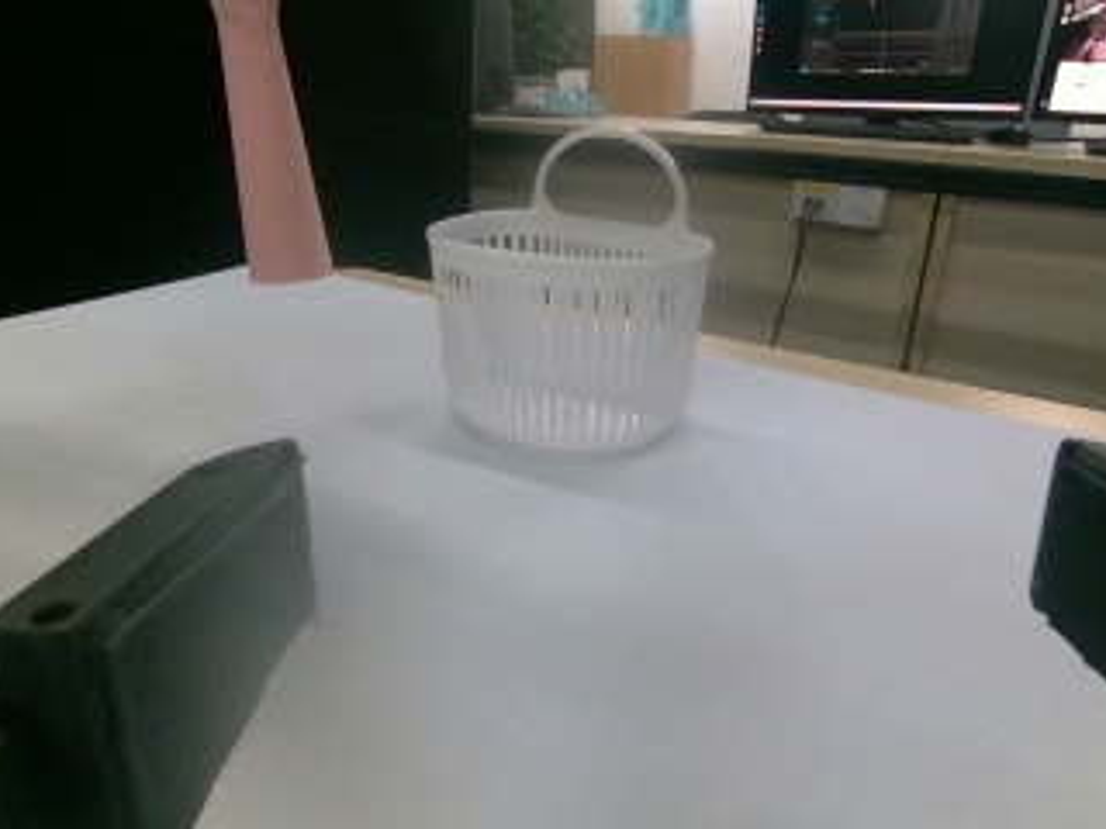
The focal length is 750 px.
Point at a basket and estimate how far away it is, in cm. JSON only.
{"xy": [568, 347], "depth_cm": 32.6}
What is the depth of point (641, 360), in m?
0.337
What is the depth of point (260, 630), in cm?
7.7
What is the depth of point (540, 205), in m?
0.405
